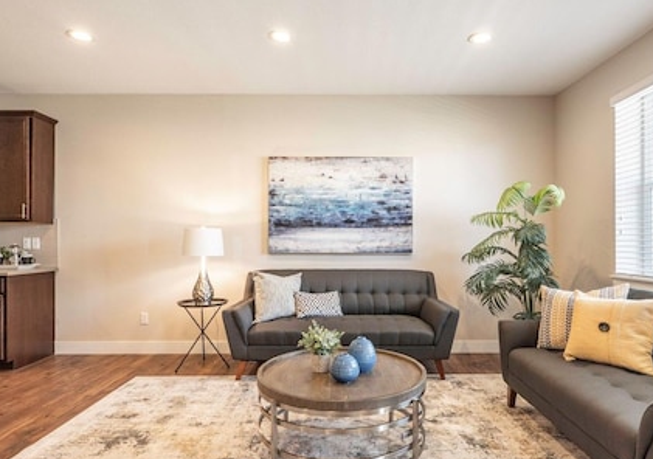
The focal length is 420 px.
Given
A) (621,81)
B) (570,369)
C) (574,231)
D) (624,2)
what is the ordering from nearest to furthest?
(570,369) < (624,2) < (621,81) < (574,231)

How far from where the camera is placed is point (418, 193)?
432 centimetres

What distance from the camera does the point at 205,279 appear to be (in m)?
4.04

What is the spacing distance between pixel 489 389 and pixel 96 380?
316 cm

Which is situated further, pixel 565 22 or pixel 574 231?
pixel 574 231

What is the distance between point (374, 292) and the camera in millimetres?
4033

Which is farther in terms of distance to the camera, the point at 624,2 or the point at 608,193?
the point at 608,193

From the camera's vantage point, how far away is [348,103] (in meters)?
4.41

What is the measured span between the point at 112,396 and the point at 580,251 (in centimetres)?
415

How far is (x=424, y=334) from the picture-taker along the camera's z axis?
3.32 meters

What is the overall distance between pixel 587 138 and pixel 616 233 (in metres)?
0.96

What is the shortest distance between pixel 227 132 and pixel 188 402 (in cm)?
268

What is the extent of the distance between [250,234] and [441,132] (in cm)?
224

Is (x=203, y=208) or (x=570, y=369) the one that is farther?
(x=203, y=208)

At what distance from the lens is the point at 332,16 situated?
9.53 ft

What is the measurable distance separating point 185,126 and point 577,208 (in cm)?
396

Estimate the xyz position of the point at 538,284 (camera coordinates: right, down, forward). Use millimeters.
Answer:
(1781, 467, 3386)

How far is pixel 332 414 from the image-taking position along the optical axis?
1.79 meters

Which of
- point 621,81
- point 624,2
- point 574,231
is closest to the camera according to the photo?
point 624,2

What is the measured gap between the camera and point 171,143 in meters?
4.48

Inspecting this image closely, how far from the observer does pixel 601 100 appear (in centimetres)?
353

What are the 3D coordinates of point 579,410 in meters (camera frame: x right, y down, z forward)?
(1.17, 0.84, 1.82)

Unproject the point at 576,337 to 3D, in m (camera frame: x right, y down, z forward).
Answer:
(1.46, 0.63, 2.33)
